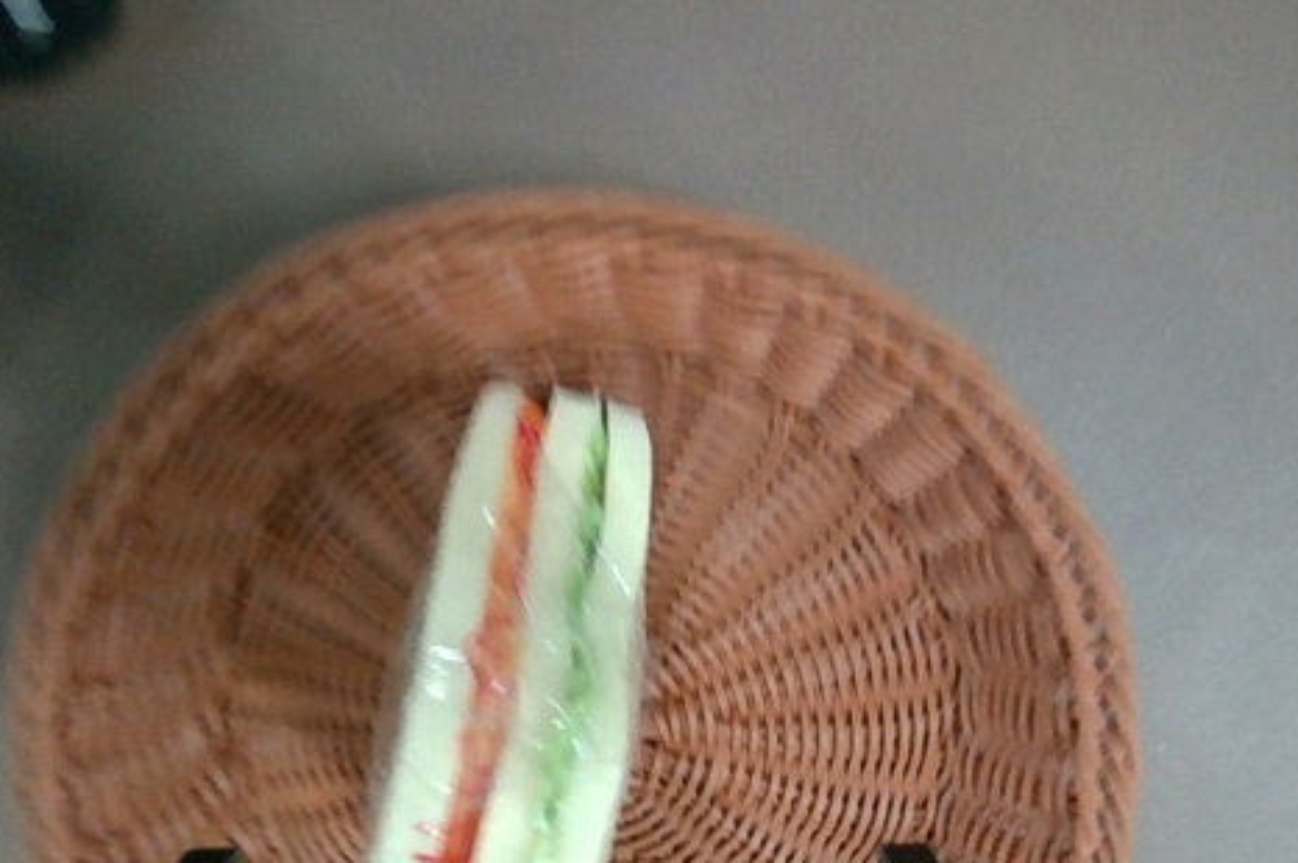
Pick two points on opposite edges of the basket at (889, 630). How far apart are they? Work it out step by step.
Physical size ≈ 28.3 cm
Edges: (15, 682), (1129, 682)
Size in the image = 1129 - 15 = 1114 px
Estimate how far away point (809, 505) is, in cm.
31.0
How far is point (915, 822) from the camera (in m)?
0.318
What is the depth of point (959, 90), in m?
0.307
